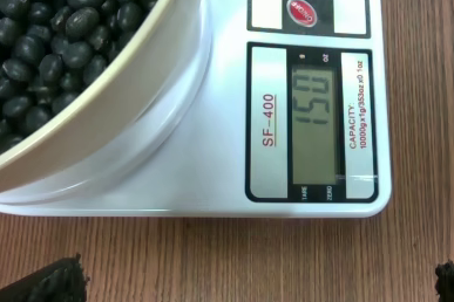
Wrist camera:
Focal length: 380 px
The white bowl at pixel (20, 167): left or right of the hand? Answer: Left, as far as I can tell.
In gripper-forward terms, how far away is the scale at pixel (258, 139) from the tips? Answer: The scale at pixel (258, 139): 7.1 centimeters.
